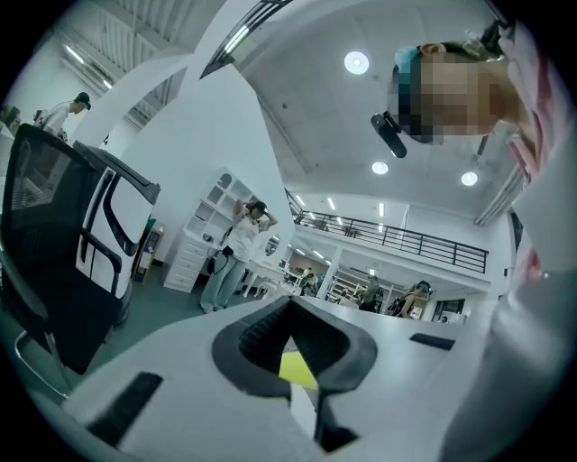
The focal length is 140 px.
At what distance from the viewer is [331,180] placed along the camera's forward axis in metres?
6.21

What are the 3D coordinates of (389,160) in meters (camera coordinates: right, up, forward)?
(3.862, 2.654, 4.151)

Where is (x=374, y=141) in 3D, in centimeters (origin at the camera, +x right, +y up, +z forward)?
(315.5, 322.1, 393.6)

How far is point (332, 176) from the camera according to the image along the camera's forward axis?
20.322ft

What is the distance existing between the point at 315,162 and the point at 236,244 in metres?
6.33

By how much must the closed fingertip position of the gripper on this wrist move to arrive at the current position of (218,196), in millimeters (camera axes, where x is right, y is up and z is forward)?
(-1092, 573, 1849)

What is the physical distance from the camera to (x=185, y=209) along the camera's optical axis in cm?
176.0

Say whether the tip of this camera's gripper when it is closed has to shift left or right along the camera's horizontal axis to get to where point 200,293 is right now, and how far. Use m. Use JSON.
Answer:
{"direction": "left", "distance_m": 1.290}

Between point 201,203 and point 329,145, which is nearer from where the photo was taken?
point 201,203

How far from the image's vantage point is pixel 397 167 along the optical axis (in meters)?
4.16

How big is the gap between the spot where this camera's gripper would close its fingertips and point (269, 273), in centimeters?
292.5

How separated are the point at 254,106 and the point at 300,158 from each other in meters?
4.79

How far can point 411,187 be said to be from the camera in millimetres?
4183

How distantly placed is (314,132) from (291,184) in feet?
10.28

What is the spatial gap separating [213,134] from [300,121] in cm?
456.3

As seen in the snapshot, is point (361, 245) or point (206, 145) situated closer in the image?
point (206, 145)

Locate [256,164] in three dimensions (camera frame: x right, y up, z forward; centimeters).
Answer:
(-62.3, 128.6, 250.6)

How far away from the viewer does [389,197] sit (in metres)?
4.71

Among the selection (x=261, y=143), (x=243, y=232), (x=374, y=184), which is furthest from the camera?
(x=374, y=184)

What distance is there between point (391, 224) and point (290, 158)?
247.64 inches

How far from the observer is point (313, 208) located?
8210 mm

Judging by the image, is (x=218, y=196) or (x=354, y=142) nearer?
(x=218, y=196)

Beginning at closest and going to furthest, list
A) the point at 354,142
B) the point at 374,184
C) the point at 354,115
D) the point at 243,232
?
the point at 243,232
the point at 354,115
the point at 354,142
the point at 374,184

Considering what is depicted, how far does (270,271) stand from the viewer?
2.86m

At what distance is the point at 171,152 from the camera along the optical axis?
1411mm

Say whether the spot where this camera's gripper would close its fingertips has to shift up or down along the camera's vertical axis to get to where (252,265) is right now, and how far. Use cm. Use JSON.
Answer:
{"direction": "down", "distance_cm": 68.7}

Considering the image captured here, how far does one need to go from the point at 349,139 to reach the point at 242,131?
435.4cm
